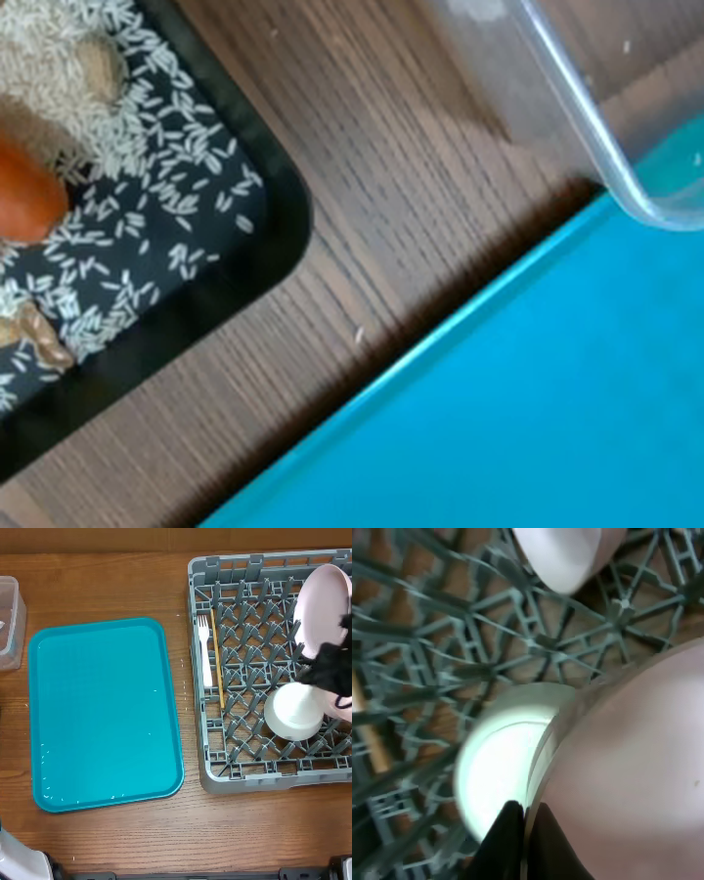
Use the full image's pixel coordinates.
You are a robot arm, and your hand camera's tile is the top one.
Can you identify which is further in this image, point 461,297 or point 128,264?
point 461,297

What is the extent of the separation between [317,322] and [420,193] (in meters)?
0.060

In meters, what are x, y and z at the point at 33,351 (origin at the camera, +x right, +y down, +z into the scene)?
(-0.116, 0.032, 0.275)

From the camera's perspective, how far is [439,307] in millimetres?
305

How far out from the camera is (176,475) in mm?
300

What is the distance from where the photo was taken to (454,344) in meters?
0.306

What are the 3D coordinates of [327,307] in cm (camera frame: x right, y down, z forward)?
(-1.0, 1.6, 29.7)

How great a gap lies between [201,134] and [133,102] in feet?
0.083

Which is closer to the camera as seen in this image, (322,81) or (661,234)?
(322,81)

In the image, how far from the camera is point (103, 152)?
264 millimetres

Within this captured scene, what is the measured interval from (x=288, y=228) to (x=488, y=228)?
0.076 metres

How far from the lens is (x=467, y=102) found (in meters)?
0.290

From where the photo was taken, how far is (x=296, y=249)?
267mm

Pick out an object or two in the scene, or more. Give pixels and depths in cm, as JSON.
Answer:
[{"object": "black tray", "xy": [234, 212], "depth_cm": 27.9}]

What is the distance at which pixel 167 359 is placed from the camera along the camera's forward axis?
270 mm

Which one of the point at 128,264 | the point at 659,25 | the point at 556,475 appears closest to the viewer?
the point at 128,264

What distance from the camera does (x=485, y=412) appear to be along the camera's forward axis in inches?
12.40

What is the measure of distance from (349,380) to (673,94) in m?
0.157
